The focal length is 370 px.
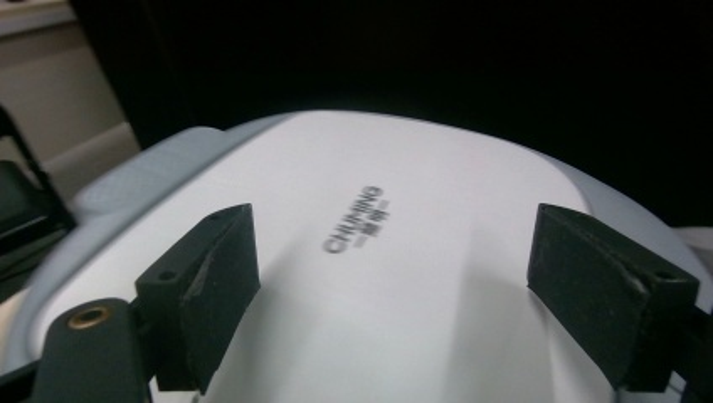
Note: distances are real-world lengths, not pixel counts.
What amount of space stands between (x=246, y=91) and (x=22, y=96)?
30.71 inches

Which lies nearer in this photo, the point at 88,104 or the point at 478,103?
the point at 478,103

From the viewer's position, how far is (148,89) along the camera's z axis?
4.467 ft

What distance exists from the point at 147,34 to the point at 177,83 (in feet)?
0.659

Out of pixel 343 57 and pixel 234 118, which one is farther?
pixel 234 118

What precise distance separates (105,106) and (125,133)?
0.157 meters

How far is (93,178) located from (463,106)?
62.58 inches

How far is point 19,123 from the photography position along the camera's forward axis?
51.25 inches

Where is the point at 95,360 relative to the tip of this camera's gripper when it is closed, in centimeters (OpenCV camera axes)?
(-4.8, 1.6, -6.1)

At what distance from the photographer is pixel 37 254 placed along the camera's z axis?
1365 millimetres

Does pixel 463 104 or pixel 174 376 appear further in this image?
pixel 463 104

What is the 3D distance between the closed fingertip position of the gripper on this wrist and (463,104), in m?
1.038

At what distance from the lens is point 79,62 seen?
4.672 ft

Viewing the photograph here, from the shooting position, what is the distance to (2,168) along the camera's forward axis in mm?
1021

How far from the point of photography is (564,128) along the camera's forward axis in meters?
0.981

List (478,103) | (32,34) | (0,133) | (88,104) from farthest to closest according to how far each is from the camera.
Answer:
(88,104), (32,34), (478,103), (0,133)

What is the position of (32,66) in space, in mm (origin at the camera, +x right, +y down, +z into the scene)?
(-1154, -484, 1292)

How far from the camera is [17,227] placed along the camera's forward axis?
859 millimetres

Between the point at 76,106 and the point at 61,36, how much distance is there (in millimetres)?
259

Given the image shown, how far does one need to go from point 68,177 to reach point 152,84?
0.570 metres

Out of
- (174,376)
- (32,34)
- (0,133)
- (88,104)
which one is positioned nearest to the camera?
(174,376)

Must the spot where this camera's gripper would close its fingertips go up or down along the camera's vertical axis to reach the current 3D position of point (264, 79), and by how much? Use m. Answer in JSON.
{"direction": "up", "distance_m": 0.440}

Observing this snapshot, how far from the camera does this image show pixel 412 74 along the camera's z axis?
107.0 centimetres

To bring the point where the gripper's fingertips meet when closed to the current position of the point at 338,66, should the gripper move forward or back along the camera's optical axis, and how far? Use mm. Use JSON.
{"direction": "forward", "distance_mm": 1030}

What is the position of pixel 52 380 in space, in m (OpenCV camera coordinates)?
(-0.041, 0.024, 0.049)

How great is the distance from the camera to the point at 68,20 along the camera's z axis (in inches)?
53.13

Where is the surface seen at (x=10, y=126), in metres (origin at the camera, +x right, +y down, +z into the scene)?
(-0.768, -0.167, 0.806)
